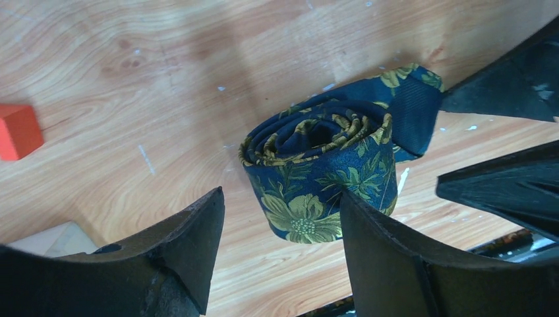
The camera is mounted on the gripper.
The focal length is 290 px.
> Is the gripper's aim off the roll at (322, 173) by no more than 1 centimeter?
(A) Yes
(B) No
B
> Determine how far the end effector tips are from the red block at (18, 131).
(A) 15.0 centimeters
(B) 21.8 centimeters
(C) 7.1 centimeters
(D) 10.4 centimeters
A
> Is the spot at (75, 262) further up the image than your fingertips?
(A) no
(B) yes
A
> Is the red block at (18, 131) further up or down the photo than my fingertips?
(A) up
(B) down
A
